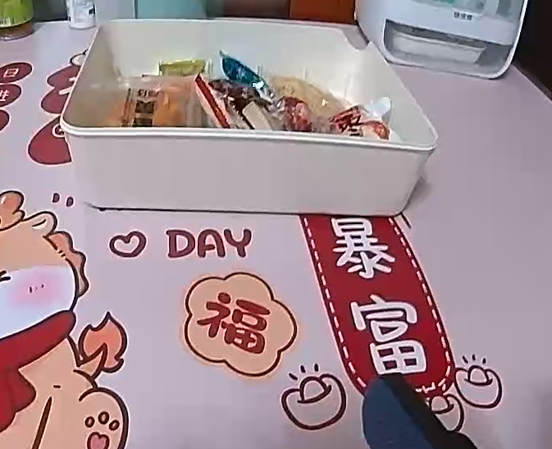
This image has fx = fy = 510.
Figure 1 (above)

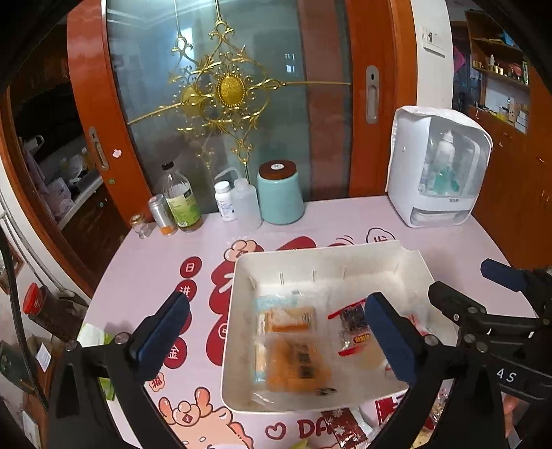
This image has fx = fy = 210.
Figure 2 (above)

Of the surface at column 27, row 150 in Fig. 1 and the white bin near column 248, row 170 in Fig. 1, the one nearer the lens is the white bin near column 248, row 170 in Fig. 1.
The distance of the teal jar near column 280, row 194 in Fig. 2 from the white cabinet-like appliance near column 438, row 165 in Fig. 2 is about thirty-nine centimetres.
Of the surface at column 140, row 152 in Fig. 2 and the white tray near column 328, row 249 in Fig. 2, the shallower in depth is the white tray near column 328, row 249 in Fig. 2.
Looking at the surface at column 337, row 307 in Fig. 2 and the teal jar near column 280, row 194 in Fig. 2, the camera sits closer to the surface at column 337, row 307 in Fig. 2.
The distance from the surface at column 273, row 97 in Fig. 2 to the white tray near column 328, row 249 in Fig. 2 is thirty-eight centimetres.
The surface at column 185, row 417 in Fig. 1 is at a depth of twenty-nine centimetres.
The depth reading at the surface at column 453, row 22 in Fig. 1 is sixty-seven centimetres.
